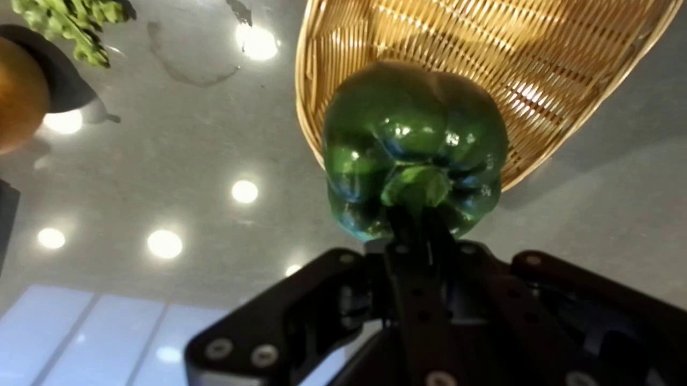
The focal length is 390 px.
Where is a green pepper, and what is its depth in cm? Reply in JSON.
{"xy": [416, 146], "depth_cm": 14.7}
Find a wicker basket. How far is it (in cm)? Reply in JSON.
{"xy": [549, 51], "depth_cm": 23.4}
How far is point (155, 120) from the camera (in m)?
0.275
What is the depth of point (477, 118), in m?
0.153
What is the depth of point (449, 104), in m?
0.152
